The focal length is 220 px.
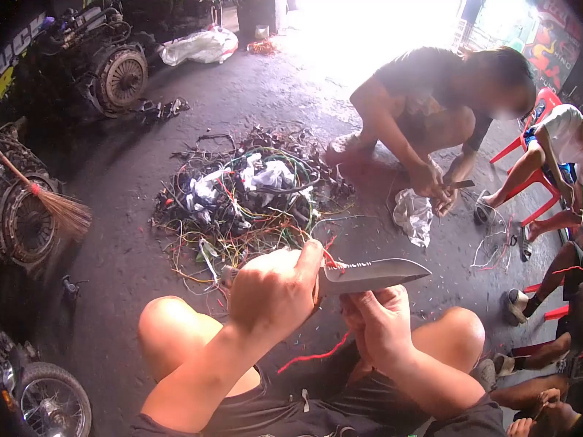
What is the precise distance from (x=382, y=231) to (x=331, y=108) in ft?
2.49

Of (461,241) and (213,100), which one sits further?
(213,100)

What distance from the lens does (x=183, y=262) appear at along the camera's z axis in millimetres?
788

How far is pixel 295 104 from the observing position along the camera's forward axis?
3.814 feet

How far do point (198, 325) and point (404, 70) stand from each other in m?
0.79

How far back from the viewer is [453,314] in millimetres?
298

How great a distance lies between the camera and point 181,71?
4.909ft

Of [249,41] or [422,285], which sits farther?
[249,41]

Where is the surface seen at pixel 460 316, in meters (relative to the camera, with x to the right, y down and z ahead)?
(0.298, 0.172, 0.281)

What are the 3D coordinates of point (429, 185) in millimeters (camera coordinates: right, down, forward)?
(365, -91, 508)

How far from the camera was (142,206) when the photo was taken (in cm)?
88.2

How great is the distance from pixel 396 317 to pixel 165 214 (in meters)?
0.94

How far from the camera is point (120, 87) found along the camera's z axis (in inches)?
38.65

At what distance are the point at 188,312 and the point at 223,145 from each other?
89.7 centimetres

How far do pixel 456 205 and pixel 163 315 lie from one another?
1.22 m

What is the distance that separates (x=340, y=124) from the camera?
3.639 feet

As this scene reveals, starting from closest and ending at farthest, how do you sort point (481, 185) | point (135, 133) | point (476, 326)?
point (476, 326) → point (481, 185) → point (135, 133)

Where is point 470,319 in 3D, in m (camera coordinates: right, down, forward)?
(0.310, 0.173, 0.264)

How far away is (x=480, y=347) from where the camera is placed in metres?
0.24

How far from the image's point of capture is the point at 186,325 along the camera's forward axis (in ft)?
0.91

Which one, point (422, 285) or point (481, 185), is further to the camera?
point (481, 185)

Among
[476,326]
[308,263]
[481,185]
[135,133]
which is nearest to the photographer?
[308,263]

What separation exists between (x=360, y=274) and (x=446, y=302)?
2.706ft
